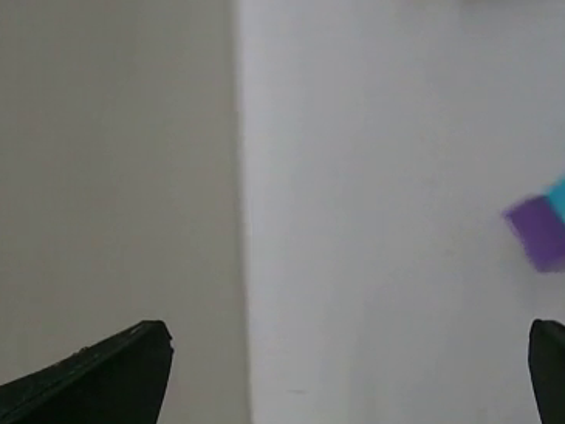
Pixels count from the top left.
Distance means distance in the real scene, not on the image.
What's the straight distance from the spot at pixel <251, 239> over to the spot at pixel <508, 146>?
231 mm

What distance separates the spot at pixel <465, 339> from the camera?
345 mm

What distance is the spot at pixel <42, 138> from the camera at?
444 mm

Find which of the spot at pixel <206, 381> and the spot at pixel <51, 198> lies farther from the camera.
the spot at pixel <206, 381>

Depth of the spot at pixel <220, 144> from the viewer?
506 mm

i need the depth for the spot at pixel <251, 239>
487 mm

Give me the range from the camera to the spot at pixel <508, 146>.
316 mm

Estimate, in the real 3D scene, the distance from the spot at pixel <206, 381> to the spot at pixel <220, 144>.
201 mm

